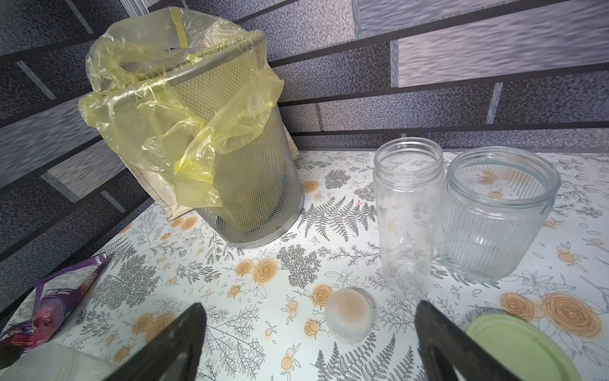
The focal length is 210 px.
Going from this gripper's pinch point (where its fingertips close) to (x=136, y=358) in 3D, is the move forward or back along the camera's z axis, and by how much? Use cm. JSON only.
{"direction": "back", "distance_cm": 2.9}

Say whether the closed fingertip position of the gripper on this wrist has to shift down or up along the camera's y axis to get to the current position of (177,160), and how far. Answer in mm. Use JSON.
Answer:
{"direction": "up", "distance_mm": 83}

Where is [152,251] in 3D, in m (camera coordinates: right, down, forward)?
(-0.338, 0.120, 0.462)

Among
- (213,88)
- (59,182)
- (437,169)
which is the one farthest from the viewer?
(59,182)

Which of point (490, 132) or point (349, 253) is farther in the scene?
point (490, 132)

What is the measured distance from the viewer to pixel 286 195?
38.1 cm

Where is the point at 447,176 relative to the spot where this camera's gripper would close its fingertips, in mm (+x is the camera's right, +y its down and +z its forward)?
(141, -65, 121)

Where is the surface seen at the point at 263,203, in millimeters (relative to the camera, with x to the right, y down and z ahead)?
(-72, 17, 346)

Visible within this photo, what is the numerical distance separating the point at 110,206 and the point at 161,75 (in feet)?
1.785

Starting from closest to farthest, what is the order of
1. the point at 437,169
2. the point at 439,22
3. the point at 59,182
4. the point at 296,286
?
the point at 437,169 → the point at 296,286 → the point at 439,22 → the point at 59,182

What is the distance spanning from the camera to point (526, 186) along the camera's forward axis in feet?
0.627

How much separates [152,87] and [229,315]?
28.6 cm

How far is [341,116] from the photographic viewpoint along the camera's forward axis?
0.538 meters

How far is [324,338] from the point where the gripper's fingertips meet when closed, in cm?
20.1

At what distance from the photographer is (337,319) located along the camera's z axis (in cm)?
26.9

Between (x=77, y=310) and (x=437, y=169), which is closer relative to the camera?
(x=437, y=169)

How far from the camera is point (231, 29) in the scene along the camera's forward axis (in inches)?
14.48

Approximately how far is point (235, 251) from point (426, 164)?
0.345 metres

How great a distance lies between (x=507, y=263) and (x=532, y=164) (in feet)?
0.308

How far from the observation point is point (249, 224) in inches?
13.96

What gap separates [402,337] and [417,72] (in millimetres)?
423

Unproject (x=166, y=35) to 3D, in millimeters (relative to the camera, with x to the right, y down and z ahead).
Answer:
(-227, -235, 341)

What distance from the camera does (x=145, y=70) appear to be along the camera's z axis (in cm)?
33.4

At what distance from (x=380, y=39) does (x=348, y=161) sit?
0.230m

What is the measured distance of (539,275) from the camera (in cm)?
24.4

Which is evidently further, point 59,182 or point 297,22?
point 59,182

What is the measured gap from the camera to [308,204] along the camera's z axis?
0.434 m
